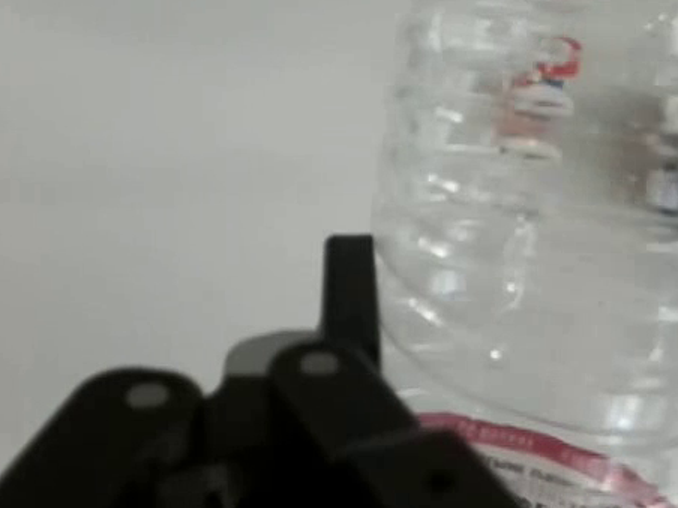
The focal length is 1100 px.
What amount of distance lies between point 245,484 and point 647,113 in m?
0.07

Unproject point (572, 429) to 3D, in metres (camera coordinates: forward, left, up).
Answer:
(0.154, -0.032, -0.024)

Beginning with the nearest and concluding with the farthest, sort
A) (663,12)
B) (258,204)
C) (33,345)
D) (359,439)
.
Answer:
(359,439) → (663,12) → (33,345) → (258,204)

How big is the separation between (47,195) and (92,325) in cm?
4.4

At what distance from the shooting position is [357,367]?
12.4cm

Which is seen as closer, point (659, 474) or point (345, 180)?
point (659, 474)

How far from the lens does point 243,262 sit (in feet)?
1.05

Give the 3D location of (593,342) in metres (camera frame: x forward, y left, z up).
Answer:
(0.152, -0.035, -0.012)

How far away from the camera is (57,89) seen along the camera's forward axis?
33.7cm

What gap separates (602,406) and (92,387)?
7.2 cm

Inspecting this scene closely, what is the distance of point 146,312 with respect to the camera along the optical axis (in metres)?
0.31

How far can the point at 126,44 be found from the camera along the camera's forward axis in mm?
349

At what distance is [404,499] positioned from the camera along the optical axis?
9.5 cm

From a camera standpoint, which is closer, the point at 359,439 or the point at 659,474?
the point at 359,439

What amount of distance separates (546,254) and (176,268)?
0.18 meters

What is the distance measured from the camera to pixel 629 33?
14.4cm

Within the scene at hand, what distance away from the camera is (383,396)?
4.72 inches
